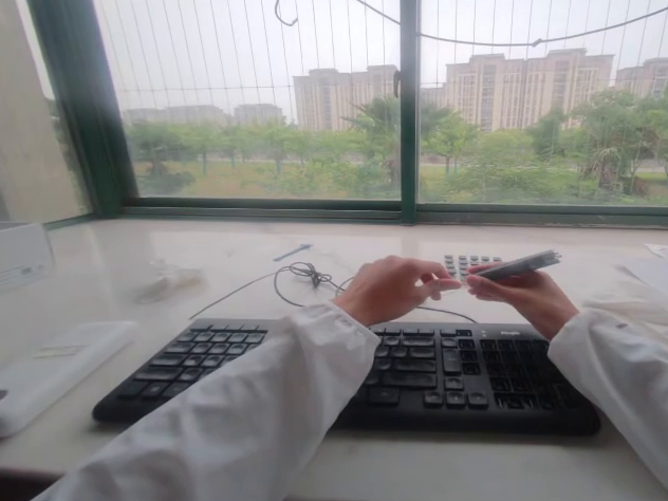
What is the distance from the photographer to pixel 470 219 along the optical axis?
0.850 meters

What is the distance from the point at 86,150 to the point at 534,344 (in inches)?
53.61

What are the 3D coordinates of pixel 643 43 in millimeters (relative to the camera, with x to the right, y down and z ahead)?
(4488, -3967, 3281)

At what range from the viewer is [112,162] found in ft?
3.903

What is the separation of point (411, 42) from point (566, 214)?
707 mm

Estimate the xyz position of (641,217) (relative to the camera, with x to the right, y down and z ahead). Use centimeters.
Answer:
(82.8, -10.1, 71.9)

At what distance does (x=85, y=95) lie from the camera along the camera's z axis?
1021mm

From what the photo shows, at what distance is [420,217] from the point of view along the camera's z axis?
0.915 metres

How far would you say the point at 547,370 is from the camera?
0.317m

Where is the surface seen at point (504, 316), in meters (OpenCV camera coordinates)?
(0.226, 0.117, 0.424)

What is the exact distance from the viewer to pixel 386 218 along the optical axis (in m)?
0.946

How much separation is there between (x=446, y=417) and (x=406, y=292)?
138 mm

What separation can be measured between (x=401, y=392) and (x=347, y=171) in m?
6.288

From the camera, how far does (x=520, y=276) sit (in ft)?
1.159

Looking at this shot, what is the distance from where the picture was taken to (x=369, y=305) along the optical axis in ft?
1.118

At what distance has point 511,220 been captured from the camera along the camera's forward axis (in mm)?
820

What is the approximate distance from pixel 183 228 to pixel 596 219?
1137 mm
